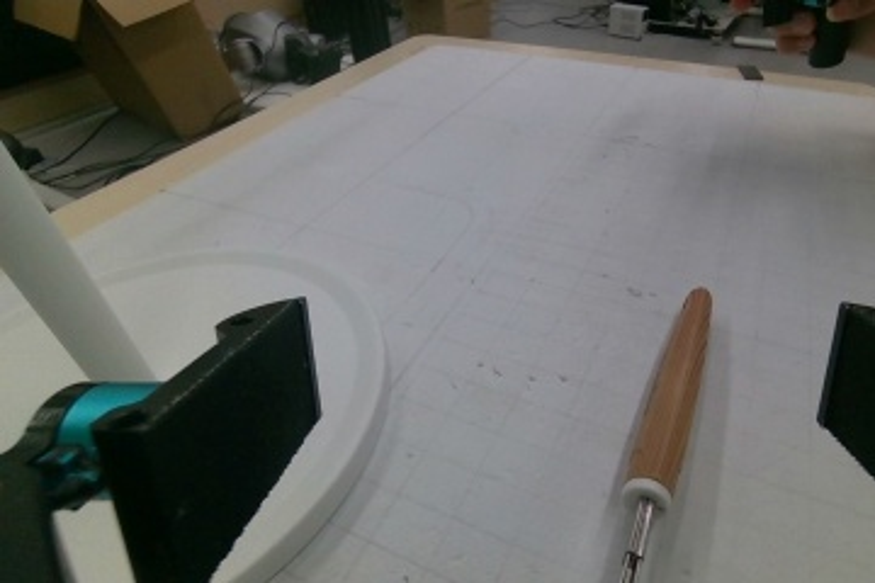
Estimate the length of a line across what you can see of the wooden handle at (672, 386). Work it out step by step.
Actual size ≈ 1.7 cm
Edges: (654, 381), (696, 393)
Apparent size = √((696 - 654)² + (393 - 381)²) = 44 px
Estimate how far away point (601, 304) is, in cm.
27.8
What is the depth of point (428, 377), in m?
0.239
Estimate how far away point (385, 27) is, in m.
1.391
